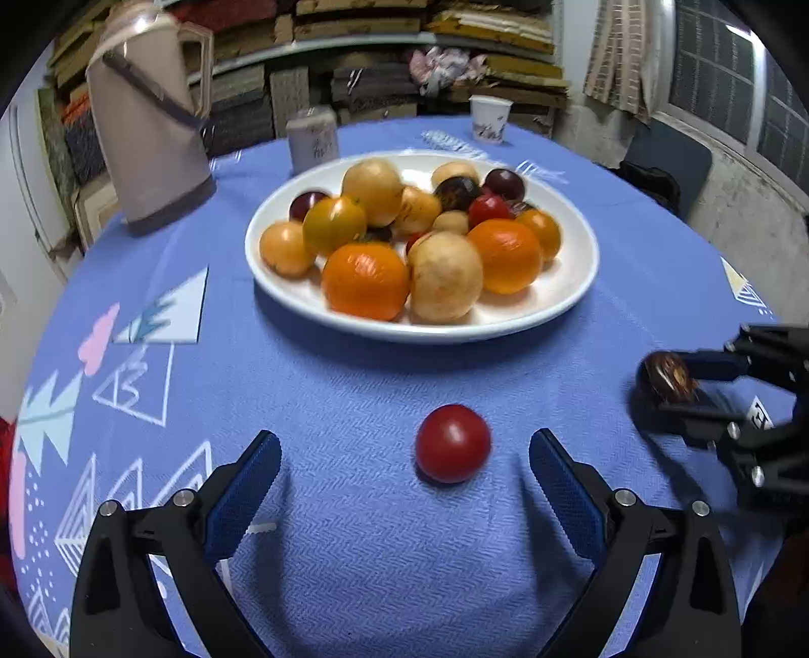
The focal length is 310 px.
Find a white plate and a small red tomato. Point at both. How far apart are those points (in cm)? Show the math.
White plate: at (582, 259), depth ≈ 18.1 cm
Small red tomato: at (453, 439), depth ≈ 11.1 cm
Gap in the image plane ≈ 13.8 cm
Depth gap = 18.1 − 11.1 = 7.0 cm
Distance = √(gap in the image plane² + depth gap²) = √(13.8² + 7.0²) = 15.5 cm
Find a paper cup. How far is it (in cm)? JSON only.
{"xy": [490, 110], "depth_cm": 39.5}
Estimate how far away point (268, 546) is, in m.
0.10
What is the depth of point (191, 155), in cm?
28.7
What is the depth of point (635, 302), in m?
0.19
